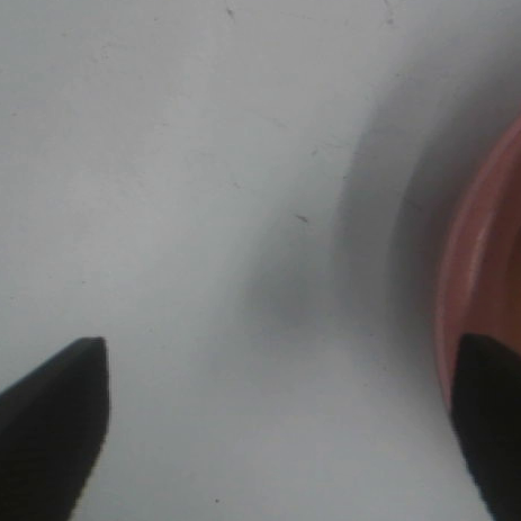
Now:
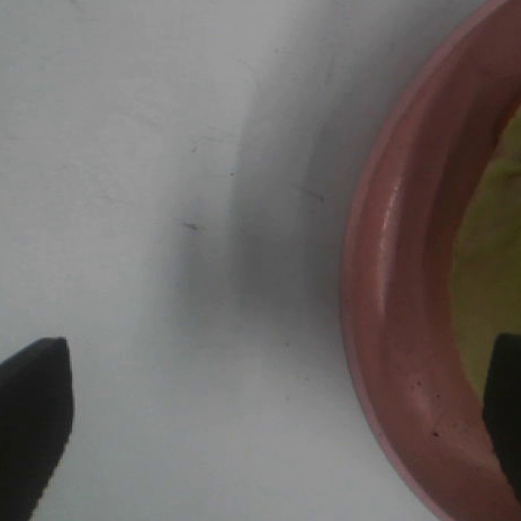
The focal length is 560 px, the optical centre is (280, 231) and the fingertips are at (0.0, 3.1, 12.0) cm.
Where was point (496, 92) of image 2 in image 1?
out of view
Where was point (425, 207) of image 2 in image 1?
[515, 228]
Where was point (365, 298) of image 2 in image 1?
[453, 302]
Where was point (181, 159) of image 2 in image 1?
[302, 159]
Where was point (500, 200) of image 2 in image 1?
out of view
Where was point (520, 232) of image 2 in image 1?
out of view
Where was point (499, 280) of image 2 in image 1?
out of view
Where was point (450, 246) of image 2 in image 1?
out of view
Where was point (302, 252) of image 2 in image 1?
[396, 255]
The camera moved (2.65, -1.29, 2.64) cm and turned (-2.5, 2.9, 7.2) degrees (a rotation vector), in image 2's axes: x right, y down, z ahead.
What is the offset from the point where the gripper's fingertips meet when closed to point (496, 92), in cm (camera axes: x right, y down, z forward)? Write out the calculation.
Match in image 1: out of view, so can't triangulate
Depth ≈ 17.8 cm
Right of the camera = (x - centre x) × depth / focal length = (496 - 280) × 17.8 / 560 = 6.9 cm
Down from the camera = (y - centre y) × depth / focal length = (92 - 231) × 17.8 / 560 = -4.4 cm
From the fingertips = (right, down, depth) - fingertips = (6.9, -4.4, 17.8) - (0.0, 3.1, 12.0) = (6.9, -7.5, 5.8) cm
Between the fingers? no
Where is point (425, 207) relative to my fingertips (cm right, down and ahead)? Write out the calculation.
Match in image 1: (515, 228)
Lens distortion: small
Without the rotation = (515, 228) rotated by (2.5, -2.9, -7.2) degrees = (479, 177)
Parallax in x = 479 - 425 = 54 px
Pixels from centre = 479 - 280 = 199 px
Depth = (focal length × move right - pixels from centre × move ahead) / parallax = (560 × 2.65 - 199 × 2.64) / 54 = (1484 - 525.36) / 54 = 958.64 / 54 = 17.8 cm
Right of the camera = (x - centre x) × depth / focal length = (425 - 280) × 17.8 / 560 = 4.6 cm
Down from the camera = (y - centre y) × depth / focal length = (207 - 231) × 17.8 / 560 = -0.8 cm
From the fingertips = (right, down, depth) - fingertips = (4.6, -0.8, 17.8) - (0.0, 3.1, 12.0) = (4.6, -3.9, 5.8) cm
Between the fingers? no
